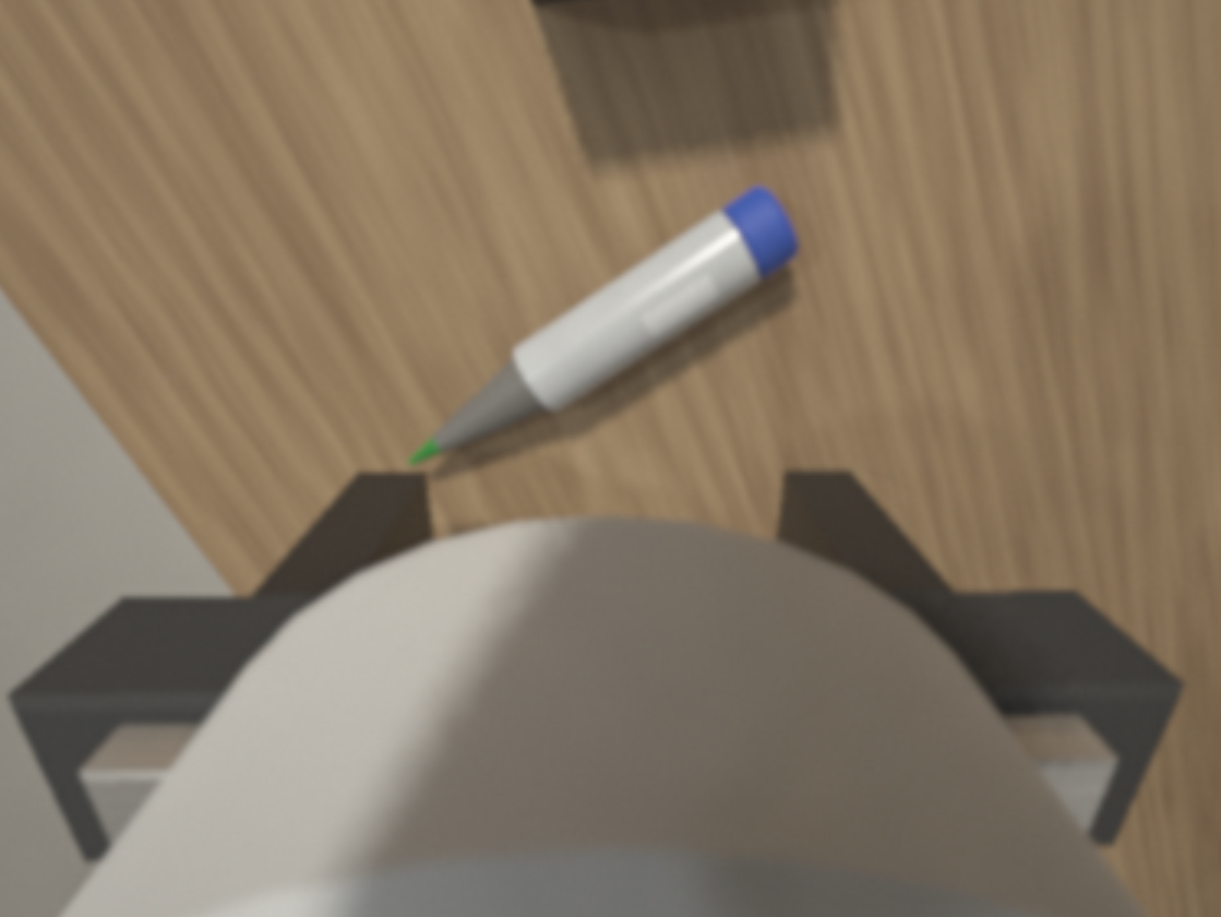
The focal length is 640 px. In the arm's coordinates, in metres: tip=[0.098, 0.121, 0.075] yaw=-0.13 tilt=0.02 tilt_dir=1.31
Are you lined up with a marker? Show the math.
Marker: at (630, 319)
Where the gripper would land: (605, 455)
Gap right in the picture ~ 0.005 m
Gap up in the picture ~ 0.033 m
Picture right, in the arm's axes = (cos(yaw), sin(yaw)) = (cos(-0.13), sin(-0.13)) = (0.992, -0.130)
Picture up, in the arm's axes = (-sin(yaw), cos(yaw)) = (0.130, 0.992)
Move = gap right * picture right + gap up * picture up = 0.005 * (0.992, -0.130) + 0.033 * (0.130, 0.992) = (0.009, 0.032) m
New position = tip + move = (0.098, 0.121) + (0.009, 0.032) = (0.107, 0.153) m
Distance to move = sqrt(0.009**2 + 0.032**2) = 0.033 m
Lined up (within 0.02 m)? 0.033 >= 0.02, so no
